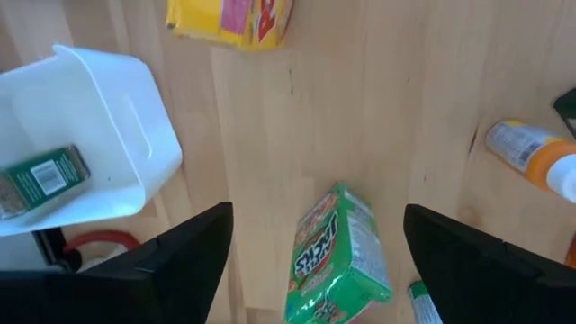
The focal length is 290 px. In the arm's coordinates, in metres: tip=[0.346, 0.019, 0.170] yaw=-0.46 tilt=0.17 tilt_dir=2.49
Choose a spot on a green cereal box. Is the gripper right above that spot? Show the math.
Green cereal box: pixel (340, 261)
Going straight down, the gripper lands at: (332, 127)
Gap right in the image ~ 0.012 m
Gap up in the image ~ -0.073 m
Image right, in the arm's axes = (cos(yaw), sin(yaw)) = (cos(-0.46), sin(-0.46)) = (0.896, -0.444)
Image up, in the arm's axes = (-sin(yaw), cos(yaw)) = (0.444, 0.896)
Move = gap right * image right + gap up * image up = 0.012 * (0.896, -0.444) + (-0.073) * (0.444, 0.896) = (-0.022, -0.071) m
New position = tip + move = (0.346, 0.019) + (-0.022, -0.071) = (0.324, -0.052) m
Distance to move = sqrt((-0.022)**2 + (-0.071)**2) = 0.074 m
Lined up (within 0.02 m)? 0.074 >= 0.02, so no
